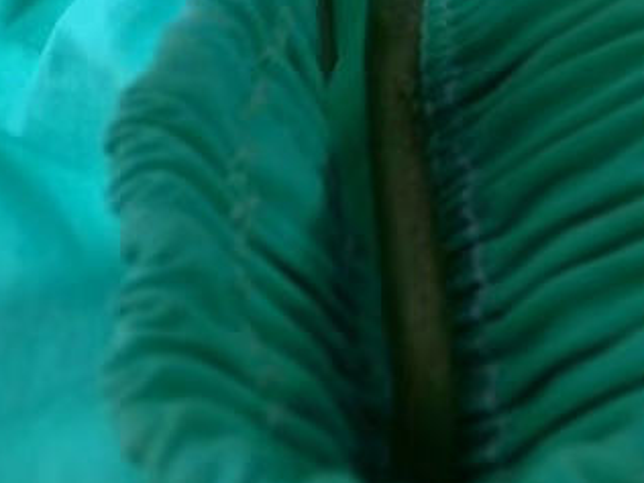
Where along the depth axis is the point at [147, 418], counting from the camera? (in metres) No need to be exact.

It's roughly 0.06 metres from the lens.

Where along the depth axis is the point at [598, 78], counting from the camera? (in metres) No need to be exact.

It's roughly 0.08 metres from the lens.

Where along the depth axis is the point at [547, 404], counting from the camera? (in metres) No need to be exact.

It's roughly 0.08 metres from the lens.

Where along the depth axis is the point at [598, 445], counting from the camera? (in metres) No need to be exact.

It's roughly 0.07 metres from the lens.

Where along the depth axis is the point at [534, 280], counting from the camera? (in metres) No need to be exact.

It's roughly 0.08 metres from the lens.

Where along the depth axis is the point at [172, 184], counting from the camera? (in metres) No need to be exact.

It's roughly 0.07 metres from the lens.

